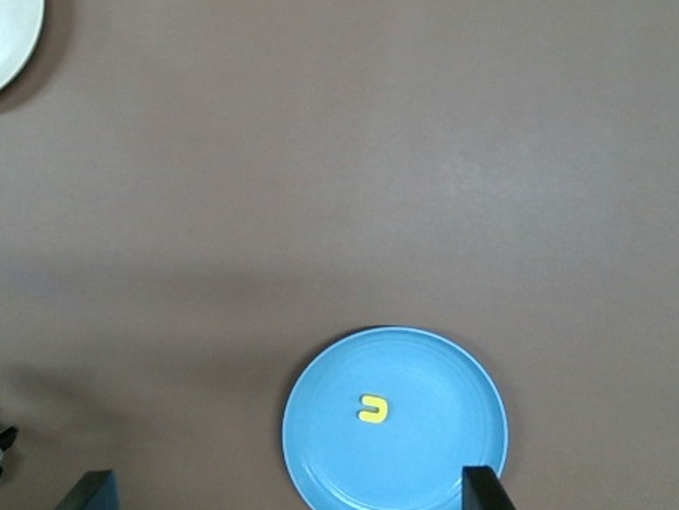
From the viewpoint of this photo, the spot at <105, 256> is 54.2 cm away.
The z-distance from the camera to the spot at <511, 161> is 52.4 cm.
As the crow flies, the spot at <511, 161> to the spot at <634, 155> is 10.7 cm.
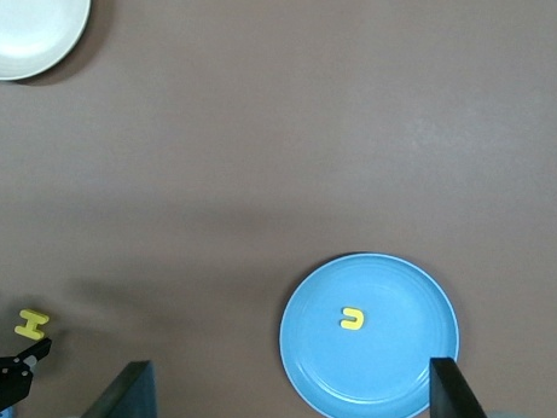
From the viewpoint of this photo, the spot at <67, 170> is 57.5 cm away.
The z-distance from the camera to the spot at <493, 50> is 49.5 cm.
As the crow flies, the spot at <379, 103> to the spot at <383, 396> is 33.6 cm.
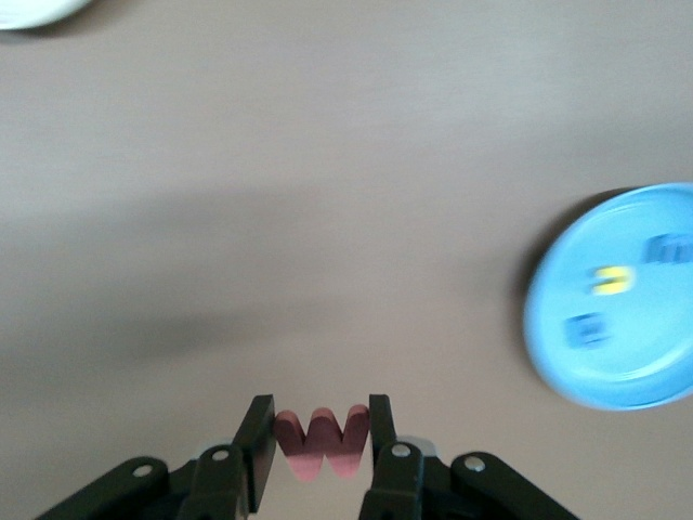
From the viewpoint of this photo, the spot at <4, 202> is 32.5 cm away.
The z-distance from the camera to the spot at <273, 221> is 33.8 cm.
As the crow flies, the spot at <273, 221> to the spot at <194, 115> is 9.9 cm.
